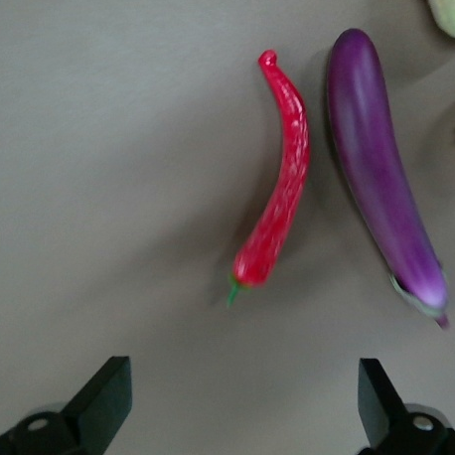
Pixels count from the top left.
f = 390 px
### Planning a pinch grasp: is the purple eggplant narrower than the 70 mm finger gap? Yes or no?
yes

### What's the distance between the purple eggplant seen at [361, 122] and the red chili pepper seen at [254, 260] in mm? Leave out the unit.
117

